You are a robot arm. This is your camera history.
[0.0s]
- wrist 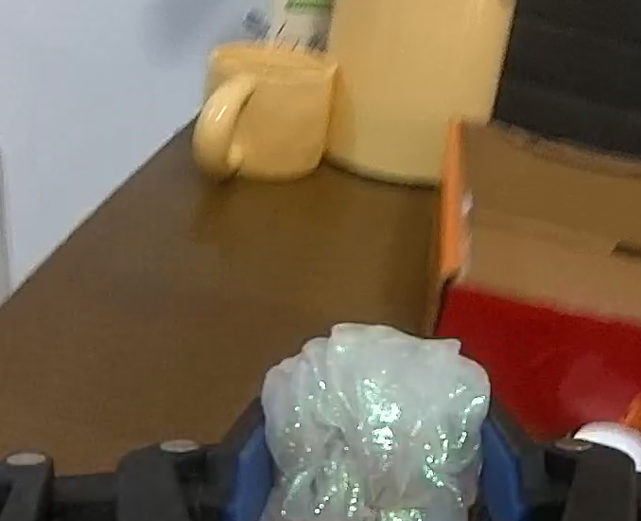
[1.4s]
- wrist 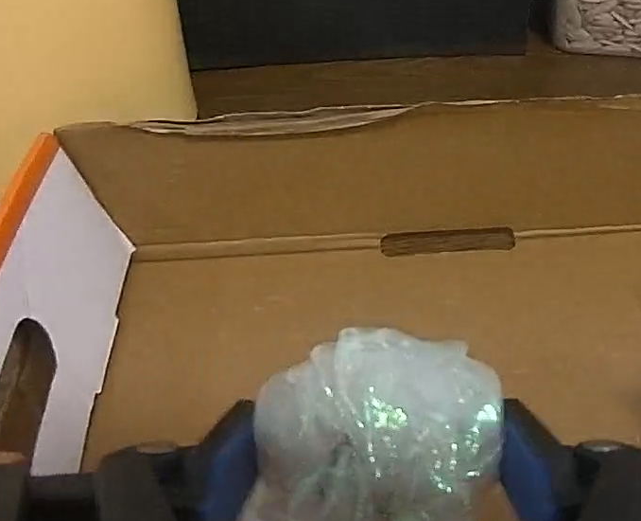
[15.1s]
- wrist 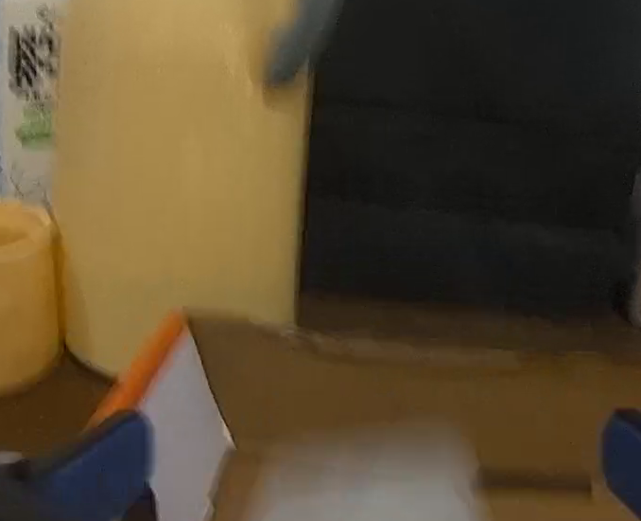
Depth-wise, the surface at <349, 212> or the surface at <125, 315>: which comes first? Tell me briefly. The surface at <125, 315> sits closer.
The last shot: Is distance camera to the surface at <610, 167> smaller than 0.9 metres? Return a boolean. True
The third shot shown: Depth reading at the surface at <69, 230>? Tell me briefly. About 0.354 metres.
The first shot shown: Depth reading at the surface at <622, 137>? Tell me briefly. The depth is 0.627 metres.
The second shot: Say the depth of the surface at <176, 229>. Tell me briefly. The camera is 0.302 metres from the surface at <176, 229>.
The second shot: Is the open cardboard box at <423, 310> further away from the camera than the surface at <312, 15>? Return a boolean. False
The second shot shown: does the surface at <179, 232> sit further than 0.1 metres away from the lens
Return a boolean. True
